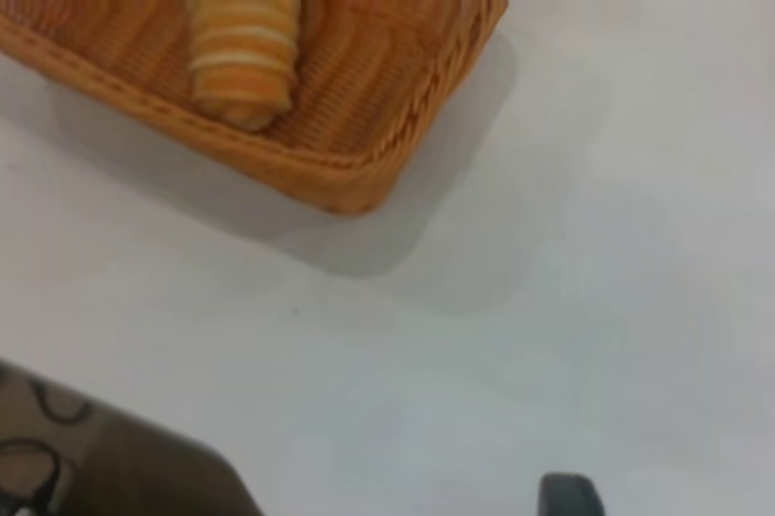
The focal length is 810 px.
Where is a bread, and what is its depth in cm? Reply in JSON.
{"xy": [243, 55], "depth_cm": 43.9}
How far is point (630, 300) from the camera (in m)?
0.463
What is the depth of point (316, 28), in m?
0.506
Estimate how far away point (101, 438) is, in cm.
132.5
